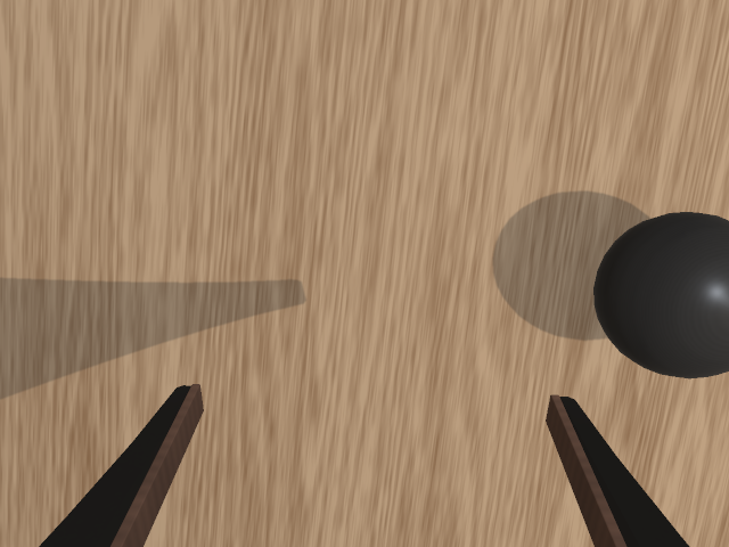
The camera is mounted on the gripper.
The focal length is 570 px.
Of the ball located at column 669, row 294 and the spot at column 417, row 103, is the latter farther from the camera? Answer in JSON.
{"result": true}
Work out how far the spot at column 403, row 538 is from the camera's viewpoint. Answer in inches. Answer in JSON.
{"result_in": 7.0}
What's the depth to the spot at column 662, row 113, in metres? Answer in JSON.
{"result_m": 0.161}
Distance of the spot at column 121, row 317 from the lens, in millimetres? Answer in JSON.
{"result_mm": 162}
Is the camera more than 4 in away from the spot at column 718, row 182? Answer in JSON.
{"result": true}
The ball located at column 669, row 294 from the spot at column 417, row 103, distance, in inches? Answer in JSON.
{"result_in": 3.2}
